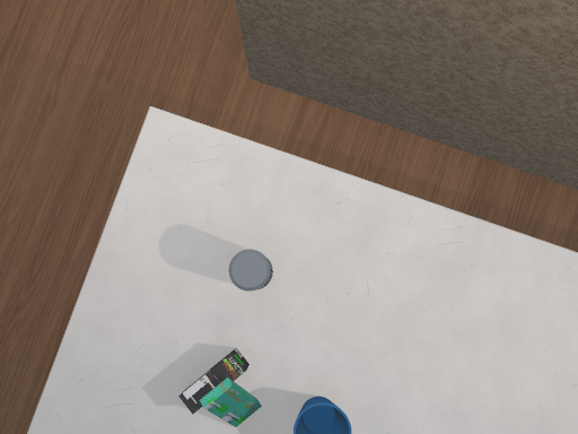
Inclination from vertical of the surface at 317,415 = 90 deg
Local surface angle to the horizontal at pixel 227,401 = 58 deg
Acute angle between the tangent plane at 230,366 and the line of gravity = 90 deg
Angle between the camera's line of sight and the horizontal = 84 deg
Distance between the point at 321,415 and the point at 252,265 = 0.26 m
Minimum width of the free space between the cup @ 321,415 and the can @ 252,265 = 0.16 m
